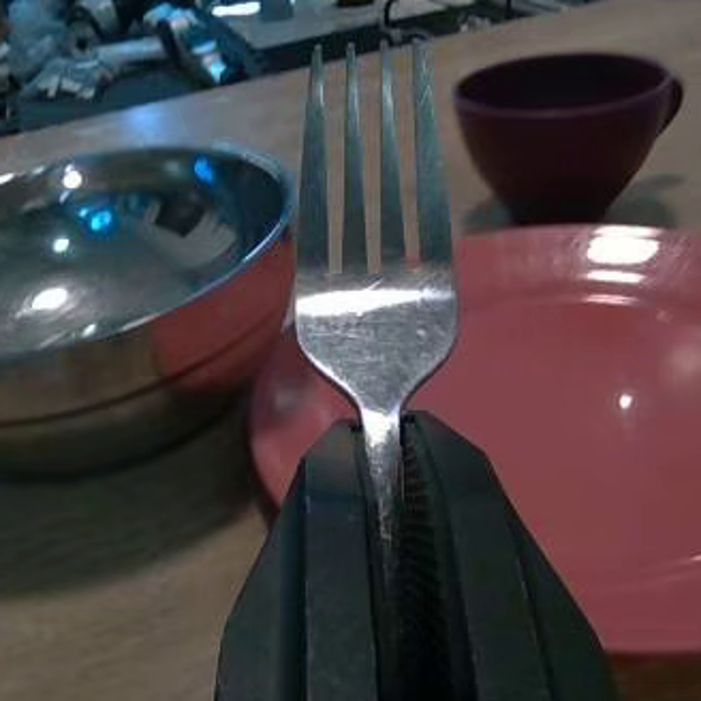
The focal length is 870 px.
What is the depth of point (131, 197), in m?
0.351
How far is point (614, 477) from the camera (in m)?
0.240
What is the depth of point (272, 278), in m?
0.271
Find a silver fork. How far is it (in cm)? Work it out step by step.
Position in the image: (372, 325)
Endpoints: (296, 312), (456, 312)
Span in pixels = 456 − 296 = 160 px
True span ≈ 2.3 cm
Depth = focal length × true span ÷ span in pixels = 870 × 2.3 ÷ 160 = 12.5 cm
